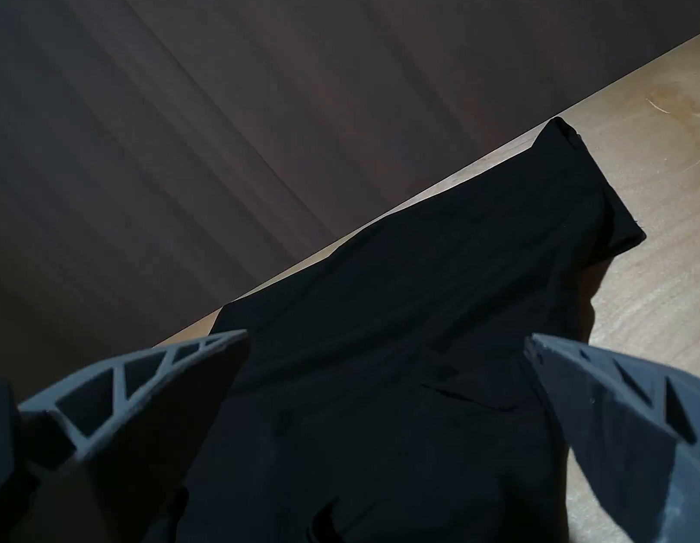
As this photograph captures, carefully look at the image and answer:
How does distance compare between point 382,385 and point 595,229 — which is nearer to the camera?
point 595,229

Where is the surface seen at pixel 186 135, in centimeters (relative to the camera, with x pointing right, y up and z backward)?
(-45.1, 36.2, -111.8)

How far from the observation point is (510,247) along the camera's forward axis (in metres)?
0.269

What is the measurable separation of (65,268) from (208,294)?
681 mm

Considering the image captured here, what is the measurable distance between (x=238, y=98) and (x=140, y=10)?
1.053 ft

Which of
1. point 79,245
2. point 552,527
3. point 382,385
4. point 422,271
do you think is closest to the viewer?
point 552,527

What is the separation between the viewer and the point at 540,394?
0.182 meters

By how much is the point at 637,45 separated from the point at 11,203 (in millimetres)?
2077

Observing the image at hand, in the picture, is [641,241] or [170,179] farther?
[170,179]

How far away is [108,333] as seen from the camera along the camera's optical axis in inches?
75.28

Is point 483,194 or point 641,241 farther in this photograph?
point 483,194

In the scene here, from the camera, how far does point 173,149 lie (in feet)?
3.794

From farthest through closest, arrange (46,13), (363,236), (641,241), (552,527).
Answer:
1. (46,13)
2. (363,236)
3. (641,241)
4. (552,527)

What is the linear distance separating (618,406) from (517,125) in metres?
0.958

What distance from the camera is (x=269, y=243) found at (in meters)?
1.296

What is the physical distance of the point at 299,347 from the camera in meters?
0.375

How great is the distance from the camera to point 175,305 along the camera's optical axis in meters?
1.619

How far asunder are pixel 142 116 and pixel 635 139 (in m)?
1.196

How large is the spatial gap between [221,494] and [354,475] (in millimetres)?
129

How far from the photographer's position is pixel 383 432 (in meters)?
0.242

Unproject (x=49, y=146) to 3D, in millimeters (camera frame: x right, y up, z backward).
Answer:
(-977, 383, -1273)

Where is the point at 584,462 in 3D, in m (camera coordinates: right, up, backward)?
(0.048, -0.041, -0.083)

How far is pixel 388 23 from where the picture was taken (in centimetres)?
83.0
